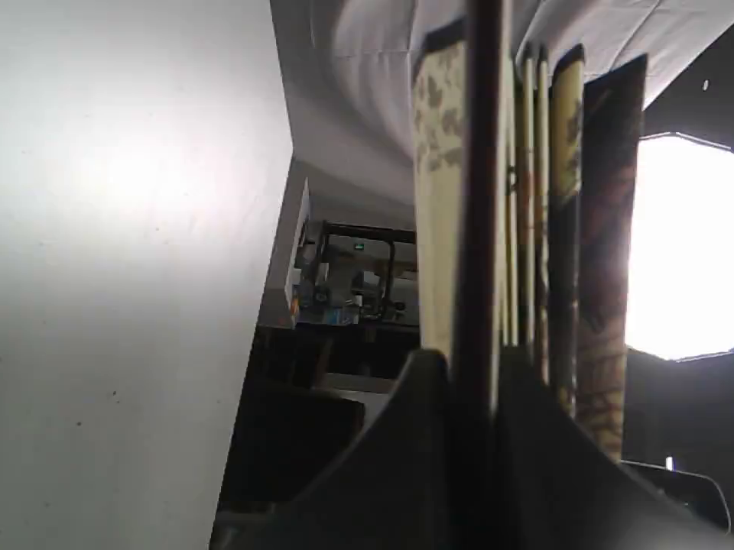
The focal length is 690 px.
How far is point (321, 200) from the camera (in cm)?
276.2
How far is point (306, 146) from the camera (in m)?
2.31
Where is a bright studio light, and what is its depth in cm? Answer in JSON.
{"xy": [711, 260], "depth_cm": 285.7}
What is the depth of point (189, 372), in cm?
38.7
